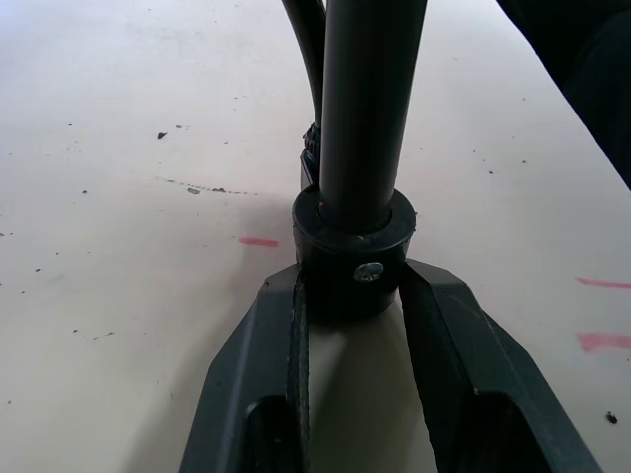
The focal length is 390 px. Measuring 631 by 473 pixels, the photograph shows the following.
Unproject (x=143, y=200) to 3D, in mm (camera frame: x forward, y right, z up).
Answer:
(128, -56, 12)

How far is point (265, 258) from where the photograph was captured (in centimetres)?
11.5

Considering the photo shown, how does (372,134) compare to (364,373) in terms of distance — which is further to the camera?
(364,373)

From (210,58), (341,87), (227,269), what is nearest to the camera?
(341,87)

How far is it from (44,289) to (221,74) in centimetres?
12.7

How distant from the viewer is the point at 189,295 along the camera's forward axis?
105 millimetres

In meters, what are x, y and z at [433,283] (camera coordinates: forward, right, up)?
(0.078, 0.023, -0.009)

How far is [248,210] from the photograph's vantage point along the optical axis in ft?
0.418

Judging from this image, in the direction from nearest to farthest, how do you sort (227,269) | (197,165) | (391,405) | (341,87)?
1. (341,87)
2. (391,405)
3. (227,269)
4. (197,165)

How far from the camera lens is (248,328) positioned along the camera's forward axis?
2.72 inches

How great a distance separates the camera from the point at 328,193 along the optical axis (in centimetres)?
8.0

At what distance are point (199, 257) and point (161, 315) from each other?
0.066 feet

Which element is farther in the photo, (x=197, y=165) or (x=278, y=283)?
(x=197, y=165)

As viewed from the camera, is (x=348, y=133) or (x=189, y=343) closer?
(x=348, y=133)

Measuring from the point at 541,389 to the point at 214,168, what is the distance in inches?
4.59

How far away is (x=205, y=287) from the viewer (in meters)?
0.107

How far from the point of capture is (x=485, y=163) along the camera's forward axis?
0.509 ft

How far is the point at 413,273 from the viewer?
0.281 ft

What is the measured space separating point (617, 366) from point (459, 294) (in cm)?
5.8

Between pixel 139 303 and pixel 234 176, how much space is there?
2.16 inches

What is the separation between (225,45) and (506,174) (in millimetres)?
154

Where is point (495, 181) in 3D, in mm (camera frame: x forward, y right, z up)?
(148, 68, 21)

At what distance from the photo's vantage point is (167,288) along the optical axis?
0.106 m
